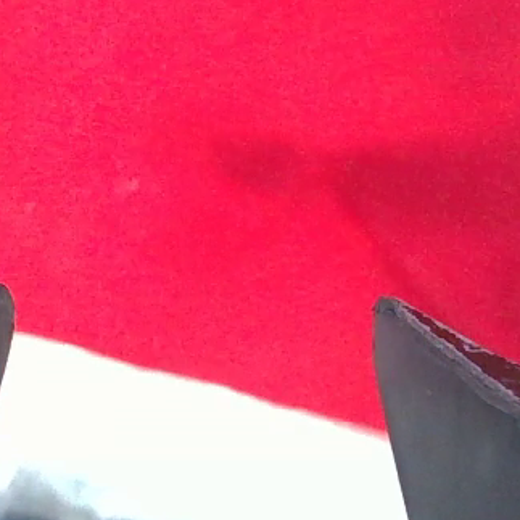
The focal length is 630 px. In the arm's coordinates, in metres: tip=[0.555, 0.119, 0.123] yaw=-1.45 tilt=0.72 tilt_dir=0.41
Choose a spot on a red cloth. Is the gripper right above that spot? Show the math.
Red cloth: pixel (298, 82)
Where the gripper would land: (265, 230)
Offset right in the picture ≈ 0.012 m
Offset up in the picture ≈ 0.056 m
Picture right, in the arm's axes = (cos(yaw), sin(yaw)) = (cos(-1.45), sin(-1.45)) = (0.121, -0.993)
Picture up, in the arm's axes = (-sin(yaw), cos(yaw)) = (0.993, 0.121)
Move = offset right · picture right + offset up · picture up = 0.012 · (0.121, -0.993) + 0.056 · (0.993, 0.121) = (0.057, -0.005) m
New position = tip + move = (0.555, 0.119) + (0.057, -0.005) = (0.612, 0.114) m
Length of the move = √(0.057² + (-0.005)²) = 0.057 m
Lined up (within 0.02 m)? 0.057 ≥ 0.02, so no
